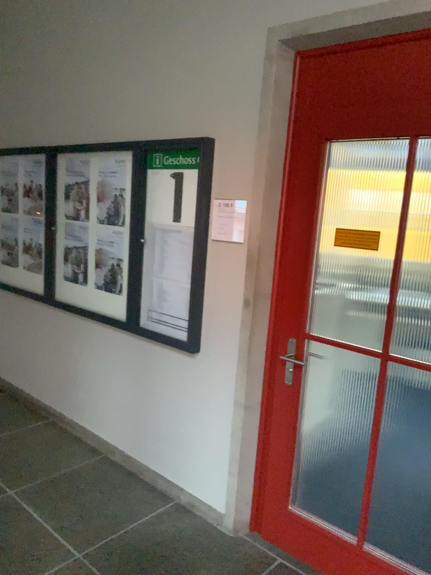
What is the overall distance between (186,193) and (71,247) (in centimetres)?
116

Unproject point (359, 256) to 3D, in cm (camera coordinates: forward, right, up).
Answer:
(203, 61, 11)

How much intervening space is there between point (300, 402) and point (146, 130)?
173cm

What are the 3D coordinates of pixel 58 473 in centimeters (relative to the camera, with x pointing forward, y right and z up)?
(289, -94, -116)

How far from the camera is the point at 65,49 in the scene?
3271mm

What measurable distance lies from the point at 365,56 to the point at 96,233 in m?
1.94

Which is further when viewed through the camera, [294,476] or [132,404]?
[132,404]

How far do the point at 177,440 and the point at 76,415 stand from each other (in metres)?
1.07

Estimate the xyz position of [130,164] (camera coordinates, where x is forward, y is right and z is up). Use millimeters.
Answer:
(2879, -507, 703)

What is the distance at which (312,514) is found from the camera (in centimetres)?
227

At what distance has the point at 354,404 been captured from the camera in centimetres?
209

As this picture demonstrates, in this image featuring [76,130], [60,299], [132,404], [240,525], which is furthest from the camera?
[60,299]

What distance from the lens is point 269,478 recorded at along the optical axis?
2393 mm

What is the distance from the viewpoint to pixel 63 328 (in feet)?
11.5

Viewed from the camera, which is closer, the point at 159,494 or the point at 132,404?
the point at 159,494

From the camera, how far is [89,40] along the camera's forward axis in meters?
3.08

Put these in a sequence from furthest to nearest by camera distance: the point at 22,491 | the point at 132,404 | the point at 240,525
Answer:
1. the point at 132,404
2. the point at 22,491
3. the point at 240,525

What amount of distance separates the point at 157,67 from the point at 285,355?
1725 mm

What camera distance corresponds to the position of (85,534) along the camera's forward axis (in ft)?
7.84

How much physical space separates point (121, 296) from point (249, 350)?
1.05 metres

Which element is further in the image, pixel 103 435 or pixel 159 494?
pixel 103 435

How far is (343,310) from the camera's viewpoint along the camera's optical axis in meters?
2.12

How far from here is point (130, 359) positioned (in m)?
3.02
